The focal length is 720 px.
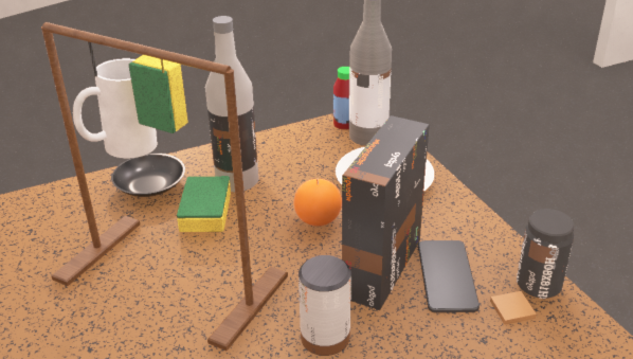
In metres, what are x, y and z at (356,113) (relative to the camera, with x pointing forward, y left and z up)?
(1.343, -0.074, 0.123)

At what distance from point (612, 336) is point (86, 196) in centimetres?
76.6

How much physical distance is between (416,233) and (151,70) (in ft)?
1.550

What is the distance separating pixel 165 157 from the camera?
51.42 inches

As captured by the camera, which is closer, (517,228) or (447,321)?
(447,321)

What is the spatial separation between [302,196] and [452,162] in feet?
6.143

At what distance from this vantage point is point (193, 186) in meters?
1.210

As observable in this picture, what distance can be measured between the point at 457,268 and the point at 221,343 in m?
0.363

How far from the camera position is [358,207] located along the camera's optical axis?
36.63 inches

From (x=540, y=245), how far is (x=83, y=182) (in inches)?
25.60

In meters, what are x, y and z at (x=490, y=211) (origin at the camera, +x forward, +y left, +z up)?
(1.197, -0.292, -0.053)

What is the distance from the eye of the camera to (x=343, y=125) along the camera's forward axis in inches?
55.76

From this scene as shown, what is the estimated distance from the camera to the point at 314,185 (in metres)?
1.143

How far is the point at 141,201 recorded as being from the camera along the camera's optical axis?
1.237 metres

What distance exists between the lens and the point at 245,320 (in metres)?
0.990

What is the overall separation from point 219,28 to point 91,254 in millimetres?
394

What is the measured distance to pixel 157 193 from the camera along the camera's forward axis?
1.219 meters

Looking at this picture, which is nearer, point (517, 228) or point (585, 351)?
point (585, 351)

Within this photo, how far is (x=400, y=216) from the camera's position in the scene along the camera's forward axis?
99.3 centimetres

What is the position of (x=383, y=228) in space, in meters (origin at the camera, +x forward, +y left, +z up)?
(0.930, -0.087, -0.063)
